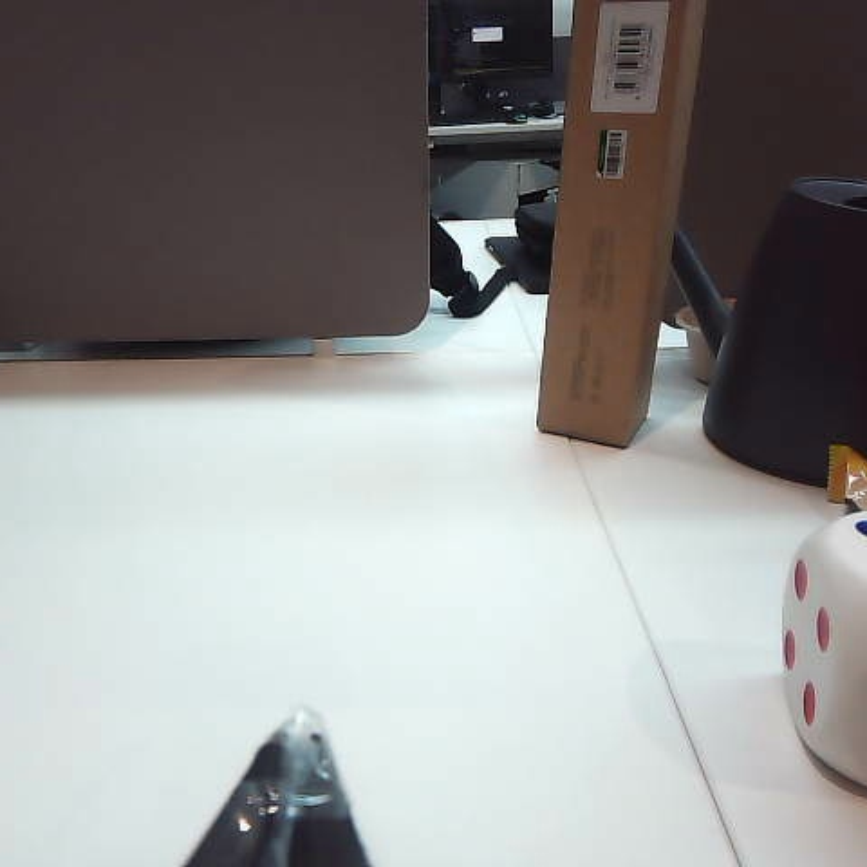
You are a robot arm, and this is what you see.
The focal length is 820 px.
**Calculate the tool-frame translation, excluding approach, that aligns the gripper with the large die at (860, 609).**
17.3 cm to the right; 11.7 cm down

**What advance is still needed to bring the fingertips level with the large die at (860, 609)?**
approx. 15.0 cm

